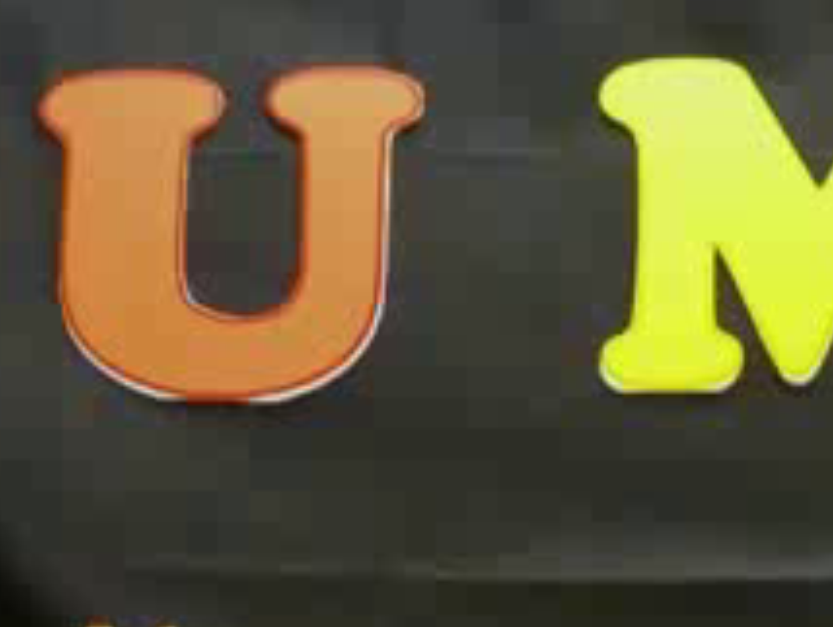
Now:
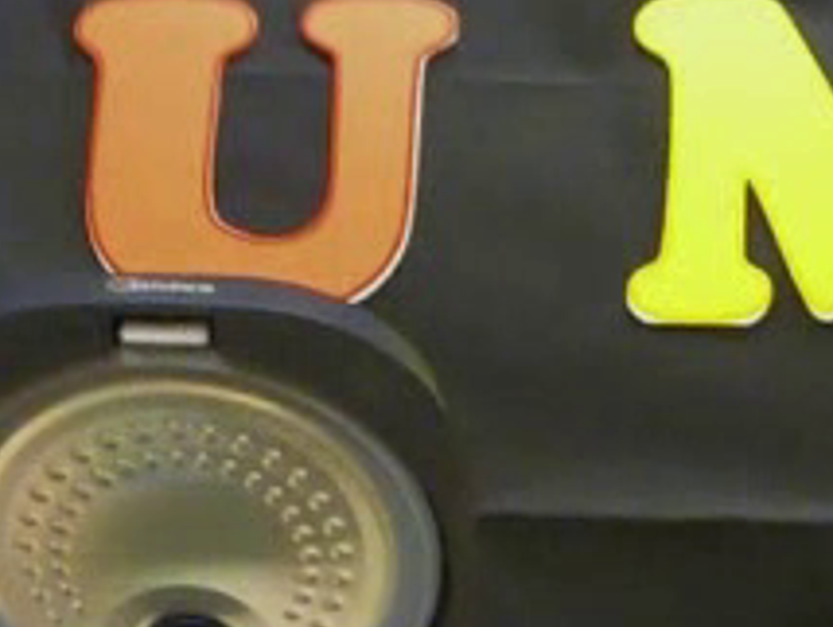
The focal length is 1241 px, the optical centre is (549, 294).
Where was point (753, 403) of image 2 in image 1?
[727, 465]
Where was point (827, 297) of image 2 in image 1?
[797, 360]
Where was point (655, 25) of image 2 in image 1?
[621, 94]
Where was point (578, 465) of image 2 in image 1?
[557, 531]
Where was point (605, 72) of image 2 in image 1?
[572, 142]
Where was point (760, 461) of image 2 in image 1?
[736, 522]
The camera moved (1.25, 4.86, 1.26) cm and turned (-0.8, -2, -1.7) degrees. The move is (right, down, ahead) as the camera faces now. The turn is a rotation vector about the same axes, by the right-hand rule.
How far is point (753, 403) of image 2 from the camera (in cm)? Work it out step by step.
Same point in image 1: (727, 465)
Lens distortion: too large to triangulate
Depth by eye ≈ 92.9 cm
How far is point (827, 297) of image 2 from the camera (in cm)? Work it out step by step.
Same point in image 1: (797, 360)
Lens distortion: too large to triangulate
Depth by eye ≈ 92.5 cm
